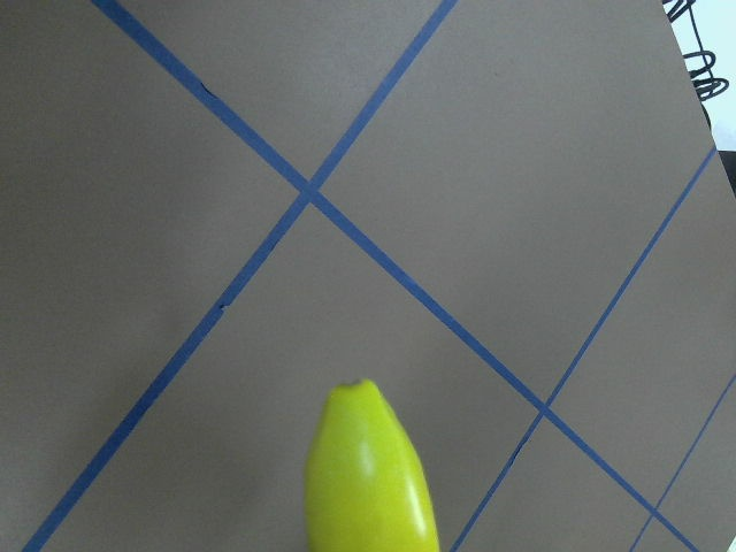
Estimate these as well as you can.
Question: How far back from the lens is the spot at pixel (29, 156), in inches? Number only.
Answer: 11.6

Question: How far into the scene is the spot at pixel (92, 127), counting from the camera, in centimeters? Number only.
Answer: 30.7

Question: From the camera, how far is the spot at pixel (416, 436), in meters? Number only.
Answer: 0.510

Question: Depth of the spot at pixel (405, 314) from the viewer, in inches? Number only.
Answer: 18.3

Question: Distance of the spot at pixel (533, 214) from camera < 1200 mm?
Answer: Yes.

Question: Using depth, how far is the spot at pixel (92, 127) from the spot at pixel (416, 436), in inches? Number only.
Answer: 14.8

